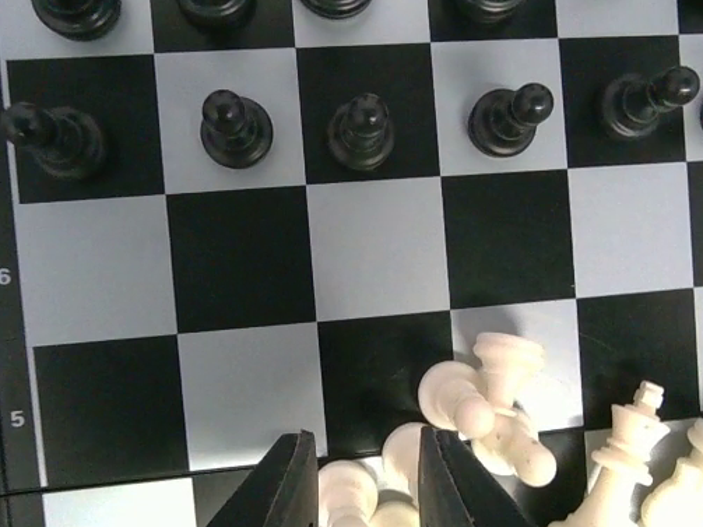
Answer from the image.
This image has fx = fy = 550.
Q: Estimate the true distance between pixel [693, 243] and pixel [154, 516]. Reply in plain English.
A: Taking depth into account, pixel [693, 243] and pixel [154, 516] are 14.6 centimeters apart.
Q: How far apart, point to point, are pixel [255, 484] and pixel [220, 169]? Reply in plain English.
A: The distance separating pixel [255, 484] and pixel [220, 169] is roughly 7.4 centimeters.
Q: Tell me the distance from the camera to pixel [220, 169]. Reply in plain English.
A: The z-distance from the camera to pixel [220, 169] is 12.5 centimeters.
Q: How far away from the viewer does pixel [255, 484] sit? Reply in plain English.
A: The distance from the camera to pixel [255, 484] is 7.3 centimeters.
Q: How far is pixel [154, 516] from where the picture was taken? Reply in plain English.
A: The image puts pixel [154, 516] at a depth of 12.5 centimeters.
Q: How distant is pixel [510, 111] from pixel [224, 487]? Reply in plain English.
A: Going straight from pixel [224, 487] to pixel [510, 111] covers 10.5 centimeters.
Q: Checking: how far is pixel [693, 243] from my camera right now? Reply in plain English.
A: The depth of pixel [693, 243] is 13.4 centimeters.
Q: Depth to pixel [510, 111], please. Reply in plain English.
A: Pixel [510, 111] sits 11.3 centimeters from the camera.
